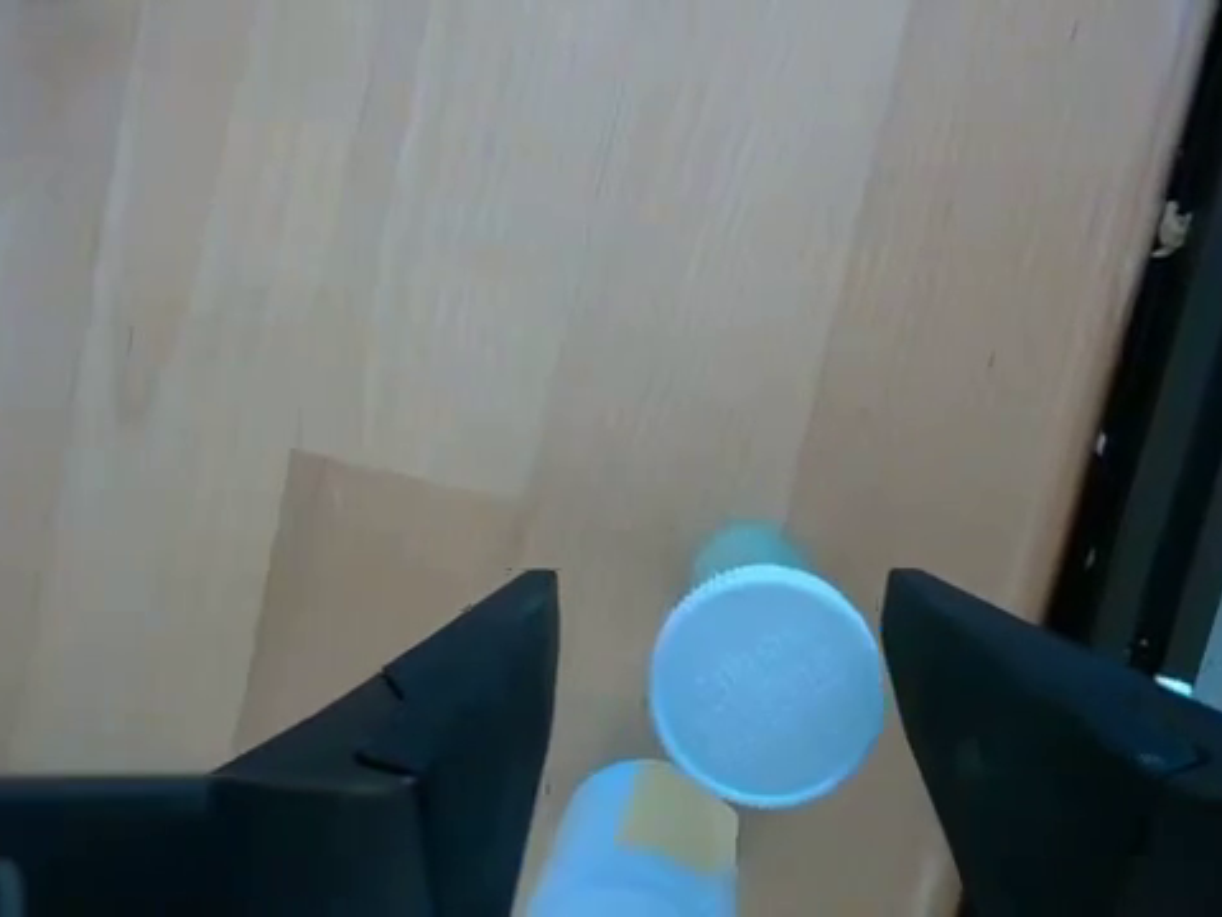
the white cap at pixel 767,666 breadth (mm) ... 25
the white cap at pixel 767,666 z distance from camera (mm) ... 90
